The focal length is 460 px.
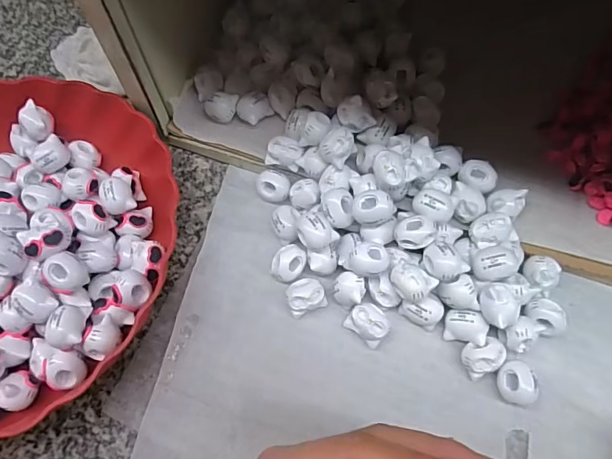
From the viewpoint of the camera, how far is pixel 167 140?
0.355m

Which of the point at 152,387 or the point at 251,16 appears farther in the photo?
the point at 251,16

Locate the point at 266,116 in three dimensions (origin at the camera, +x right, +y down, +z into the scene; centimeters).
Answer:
(-3.0, -8.6, 34.7)

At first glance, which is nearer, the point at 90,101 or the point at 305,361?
the point at 305,361

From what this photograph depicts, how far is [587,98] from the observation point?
349 millimetres

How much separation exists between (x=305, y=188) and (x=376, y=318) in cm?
10.0

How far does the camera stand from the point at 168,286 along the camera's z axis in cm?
31.4

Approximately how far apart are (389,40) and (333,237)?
0.172m

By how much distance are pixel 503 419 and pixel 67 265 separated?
10.92 inches

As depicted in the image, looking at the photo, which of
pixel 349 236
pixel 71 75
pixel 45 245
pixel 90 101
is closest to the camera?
pixel 45 245

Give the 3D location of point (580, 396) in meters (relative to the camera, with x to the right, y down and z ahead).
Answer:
(0.166, 0.101, 0.283)

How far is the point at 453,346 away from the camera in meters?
0.292

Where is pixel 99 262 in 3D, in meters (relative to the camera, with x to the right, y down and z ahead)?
(-0.131, 0.021, 0.287)

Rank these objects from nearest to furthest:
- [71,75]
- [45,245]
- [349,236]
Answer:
[45,245]
[349,236]
[71,75]

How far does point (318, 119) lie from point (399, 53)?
9.5cm

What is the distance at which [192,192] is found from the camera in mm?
347

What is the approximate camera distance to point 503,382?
27.7 centimetres

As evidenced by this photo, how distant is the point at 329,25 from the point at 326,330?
228 mm

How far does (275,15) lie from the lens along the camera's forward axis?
362 mm

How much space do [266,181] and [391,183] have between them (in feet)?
0.298

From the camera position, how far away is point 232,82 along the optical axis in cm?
35.0

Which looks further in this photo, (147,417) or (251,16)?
(251,16)

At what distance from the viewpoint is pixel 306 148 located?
320 millimetres
